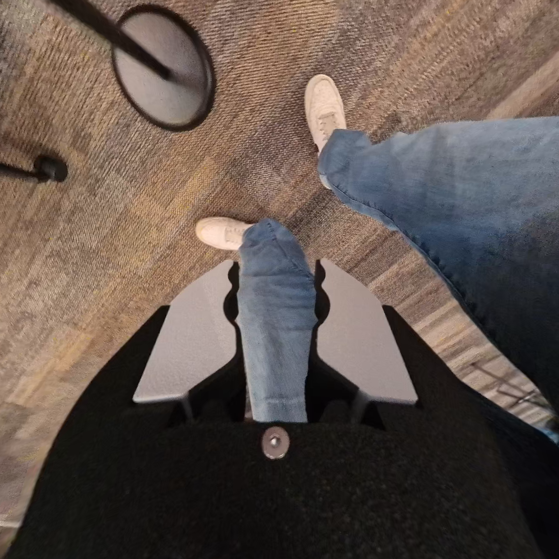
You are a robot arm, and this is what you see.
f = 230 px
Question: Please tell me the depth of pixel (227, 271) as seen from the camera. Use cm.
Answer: About 11.3 cm.

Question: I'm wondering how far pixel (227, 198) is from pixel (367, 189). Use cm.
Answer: Straight line: 47.5 cm.

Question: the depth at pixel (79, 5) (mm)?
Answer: 262 mm from the camera.

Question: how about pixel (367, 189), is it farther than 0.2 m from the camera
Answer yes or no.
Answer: Yes

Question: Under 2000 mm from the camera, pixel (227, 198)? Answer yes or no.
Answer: Yes

